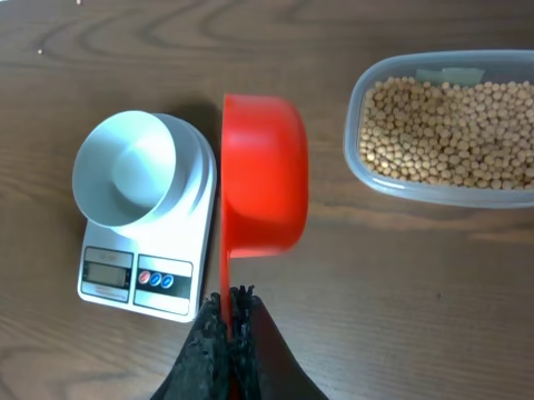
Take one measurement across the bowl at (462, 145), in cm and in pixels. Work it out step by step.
True span ≈ 12.1 cm
Endpoints: (462, 51), (462, 206)
Span in pixels = 206 - 51 = 155 px
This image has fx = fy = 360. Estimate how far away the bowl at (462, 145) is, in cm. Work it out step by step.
Distance from the camera = focal length · true span / span in pixels = 360 · 12.1 / 155 = 28.1 cm
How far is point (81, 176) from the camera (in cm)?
37.5
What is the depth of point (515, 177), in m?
0.27
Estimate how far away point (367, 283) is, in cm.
33.1
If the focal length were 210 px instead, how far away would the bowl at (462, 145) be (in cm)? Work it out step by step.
Distance from the camera = focal length · true span / span in pixels = 210 · 12.1 / 155 = 16.4 cm
